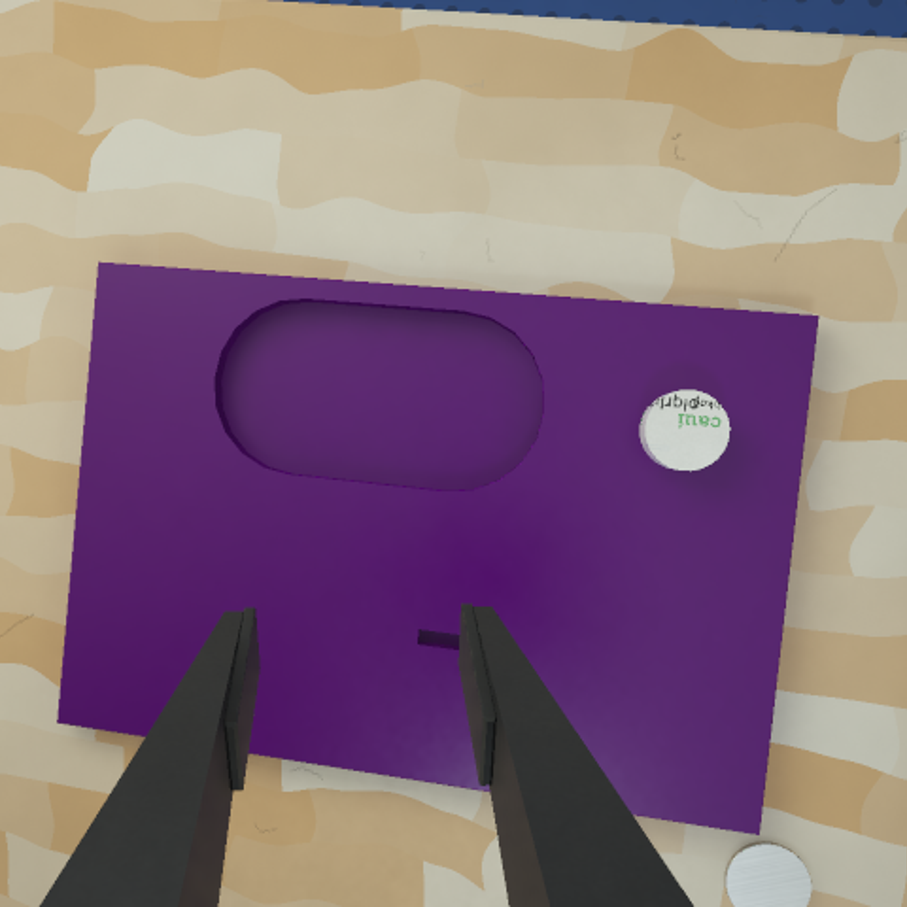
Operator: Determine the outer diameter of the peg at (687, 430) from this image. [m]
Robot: around 0.02 m
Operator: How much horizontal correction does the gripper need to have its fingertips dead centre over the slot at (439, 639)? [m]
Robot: around 0.03 m
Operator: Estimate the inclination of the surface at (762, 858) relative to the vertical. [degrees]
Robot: around 90°
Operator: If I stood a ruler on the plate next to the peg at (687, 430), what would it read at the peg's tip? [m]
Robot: around 0.01 m
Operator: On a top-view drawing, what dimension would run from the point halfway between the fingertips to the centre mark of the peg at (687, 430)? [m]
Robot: around 0.08 m
